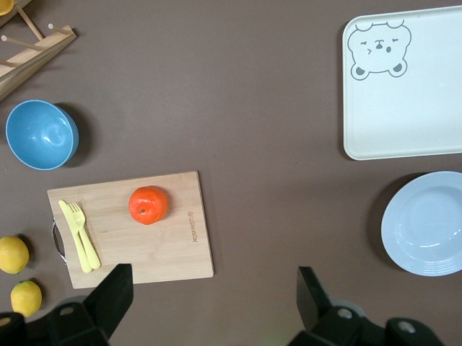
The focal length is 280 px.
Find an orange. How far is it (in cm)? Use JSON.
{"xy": [148, 205], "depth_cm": 53.3}
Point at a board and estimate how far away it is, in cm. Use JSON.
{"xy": [173, 238], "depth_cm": 60.3}
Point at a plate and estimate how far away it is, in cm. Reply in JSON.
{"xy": [426, 223], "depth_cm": 57.4}
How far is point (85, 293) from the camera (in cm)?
65.1
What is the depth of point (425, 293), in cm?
61.1
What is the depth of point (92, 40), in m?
0.55
